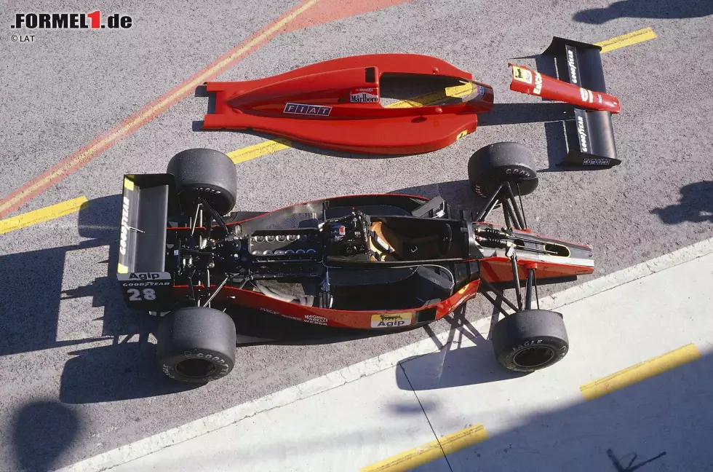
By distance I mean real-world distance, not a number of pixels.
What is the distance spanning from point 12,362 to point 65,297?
0.78 meters

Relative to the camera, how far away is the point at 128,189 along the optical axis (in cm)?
641

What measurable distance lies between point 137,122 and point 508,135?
174 inches

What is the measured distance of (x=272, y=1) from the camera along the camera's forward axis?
971 cm

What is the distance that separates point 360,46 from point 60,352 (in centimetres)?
521

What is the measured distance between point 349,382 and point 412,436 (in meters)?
0.77

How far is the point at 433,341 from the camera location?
7.10 metres

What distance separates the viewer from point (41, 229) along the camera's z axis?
7660 millimetres

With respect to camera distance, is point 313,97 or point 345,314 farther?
point 313,97

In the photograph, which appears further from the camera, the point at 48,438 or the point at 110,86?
the point at 110,86

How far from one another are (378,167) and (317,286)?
2083 mm

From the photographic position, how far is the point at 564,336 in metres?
6.40

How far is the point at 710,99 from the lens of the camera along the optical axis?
8992mm

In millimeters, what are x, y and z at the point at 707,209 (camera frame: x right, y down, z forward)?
(3963, -300, 8109)

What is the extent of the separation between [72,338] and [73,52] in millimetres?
4033

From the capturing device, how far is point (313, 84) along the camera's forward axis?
8.19 meters

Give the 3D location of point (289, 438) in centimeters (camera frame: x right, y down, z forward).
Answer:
(-60, 184, 653)

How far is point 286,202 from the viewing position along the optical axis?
7941mm

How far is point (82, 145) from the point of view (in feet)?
27.2

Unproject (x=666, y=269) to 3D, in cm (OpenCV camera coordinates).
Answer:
(329, 35, 763)

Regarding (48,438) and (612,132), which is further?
(612,132)
